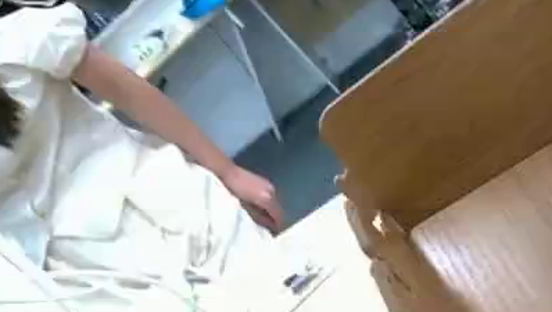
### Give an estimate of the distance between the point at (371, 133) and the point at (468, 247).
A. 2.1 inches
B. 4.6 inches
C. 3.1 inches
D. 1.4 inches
A

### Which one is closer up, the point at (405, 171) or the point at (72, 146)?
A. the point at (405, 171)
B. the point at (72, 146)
A

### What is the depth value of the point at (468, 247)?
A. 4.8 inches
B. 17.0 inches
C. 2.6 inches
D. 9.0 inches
D

